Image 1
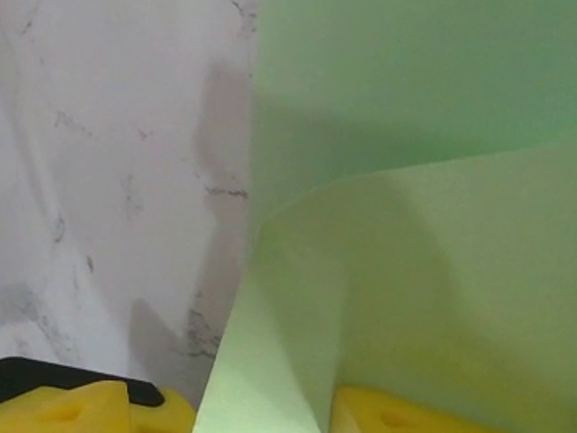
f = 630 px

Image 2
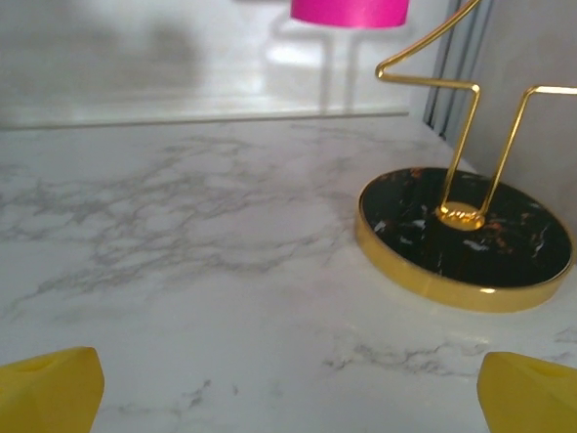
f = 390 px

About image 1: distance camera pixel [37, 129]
Pixel [37, 129] lies at roughly 0.21 meters from the camera.

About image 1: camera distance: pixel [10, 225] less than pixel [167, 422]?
no

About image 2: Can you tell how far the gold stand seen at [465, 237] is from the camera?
The distance from the camera to the gold stand seen at [465, 237] is 0.28 meters.

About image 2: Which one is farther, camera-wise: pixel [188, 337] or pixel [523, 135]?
Of pixel [188, 337] and pixel [523, 135], the more remote from the camera is pixel [523, 135].

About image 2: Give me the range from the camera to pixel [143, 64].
Pixel [143, 64] is at a depth of 0.44 meters.

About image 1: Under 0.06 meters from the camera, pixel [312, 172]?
no

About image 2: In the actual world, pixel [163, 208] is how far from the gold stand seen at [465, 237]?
The Euclidean distance from pixel [163, 208] to the gold stand seen at [465, 237] measures 0.24 meters.

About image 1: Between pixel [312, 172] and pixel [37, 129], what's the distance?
The distance separating pixel [312, 172] and pixel [37, 129] is roughly 0.14 meters.

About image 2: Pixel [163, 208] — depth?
Along the camera's viewing axis, pixel [163, 208] is 0.33 meters out.

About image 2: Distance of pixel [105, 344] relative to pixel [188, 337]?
Pixel [188, 337] and pixel [105, 344] sit about 0.05 meters from each other.

